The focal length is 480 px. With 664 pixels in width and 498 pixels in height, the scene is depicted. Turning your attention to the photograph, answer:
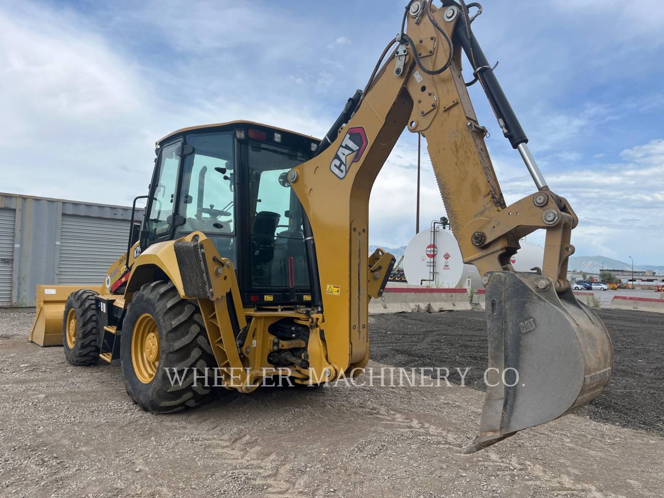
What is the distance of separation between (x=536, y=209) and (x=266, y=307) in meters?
2.52

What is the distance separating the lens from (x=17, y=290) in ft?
39.0

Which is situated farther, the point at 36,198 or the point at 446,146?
the point at 36,198

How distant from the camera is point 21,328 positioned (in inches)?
376

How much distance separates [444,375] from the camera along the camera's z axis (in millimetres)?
6348

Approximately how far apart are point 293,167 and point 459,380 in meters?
3.49

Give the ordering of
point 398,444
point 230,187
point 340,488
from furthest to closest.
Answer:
point 230,187 → point 398,444 → point 340,488

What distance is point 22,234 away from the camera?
11906 millimetres

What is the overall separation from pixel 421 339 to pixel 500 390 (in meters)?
6.94

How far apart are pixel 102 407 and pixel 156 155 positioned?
2604 mm

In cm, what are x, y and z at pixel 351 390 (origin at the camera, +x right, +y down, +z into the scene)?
(21, 153, 514)

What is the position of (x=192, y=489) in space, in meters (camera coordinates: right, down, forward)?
(-0.83, 1.44, 2.86)

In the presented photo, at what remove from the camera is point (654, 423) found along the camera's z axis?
4465mm

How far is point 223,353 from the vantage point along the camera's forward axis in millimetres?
4035

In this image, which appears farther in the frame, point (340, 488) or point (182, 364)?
point (182, 364)

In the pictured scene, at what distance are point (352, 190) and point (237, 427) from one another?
2.14 meters

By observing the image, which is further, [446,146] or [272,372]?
[272,372]

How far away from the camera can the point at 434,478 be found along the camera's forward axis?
3061 mm

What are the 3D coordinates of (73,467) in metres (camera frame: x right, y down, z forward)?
(-1.67, 1.41, 3.08)

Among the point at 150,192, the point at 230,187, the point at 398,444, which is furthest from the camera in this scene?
the point at 150,192

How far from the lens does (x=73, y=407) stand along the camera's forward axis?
14.1 feet

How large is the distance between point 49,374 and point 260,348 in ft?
10.4

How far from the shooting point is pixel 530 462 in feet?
11.1
